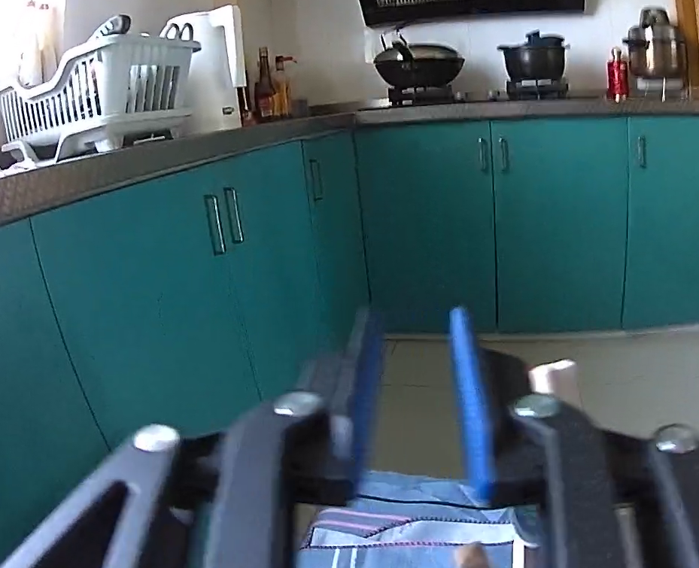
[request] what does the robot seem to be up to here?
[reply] maybe handling the blue cloth item
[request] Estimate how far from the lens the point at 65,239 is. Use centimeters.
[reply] 46.7
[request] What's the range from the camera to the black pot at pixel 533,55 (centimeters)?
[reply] 129.8
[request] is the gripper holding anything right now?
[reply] no, there's nothing between its jaws.
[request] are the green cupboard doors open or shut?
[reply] all shut
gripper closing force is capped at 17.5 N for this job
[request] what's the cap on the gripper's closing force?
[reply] it's capped at 17.5 N.
